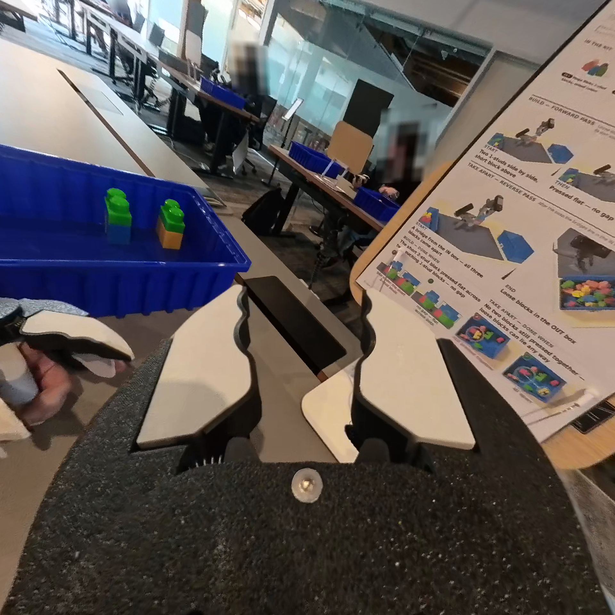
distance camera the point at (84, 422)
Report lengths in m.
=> About 0.262 metres
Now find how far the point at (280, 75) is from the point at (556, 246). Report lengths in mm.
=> About 5823 millimetres
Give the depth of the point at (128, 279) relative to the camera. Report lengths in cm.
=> About 32.7 centimetres
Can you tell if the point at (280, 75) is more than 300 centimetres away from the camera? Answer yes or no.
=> Yes
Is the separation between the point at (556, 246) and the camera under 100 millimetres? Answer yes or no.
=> No
